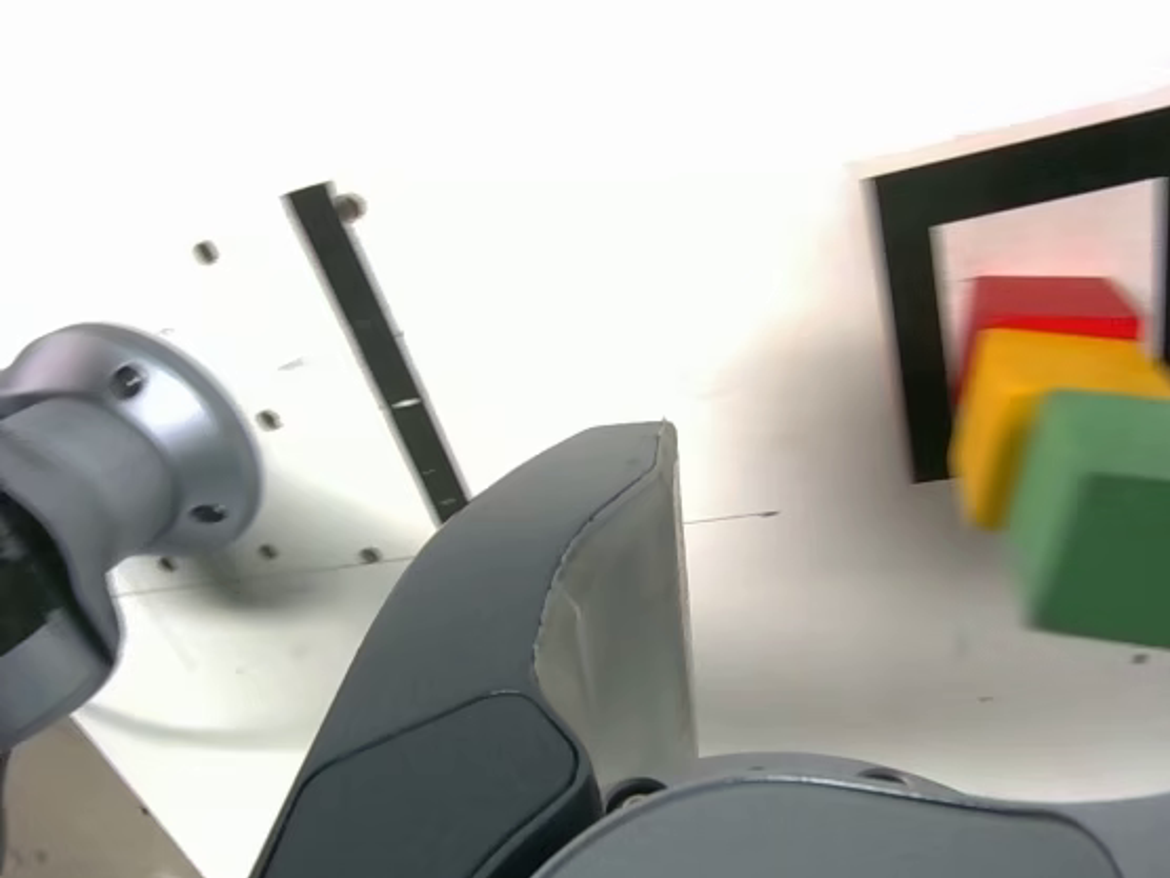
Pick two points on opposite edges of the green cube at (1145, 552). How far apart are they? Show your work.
Real size ≈ 4.9 cm
Edge pixels: (1132, 643), (1169, 402)
Size in pixels = √((1169 − 1132)² + (643 − 402)²) = 244 px
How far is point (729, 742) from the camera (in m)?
0.378
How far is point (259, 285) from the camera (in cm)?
29.9
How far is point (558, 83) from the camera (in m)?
0.246
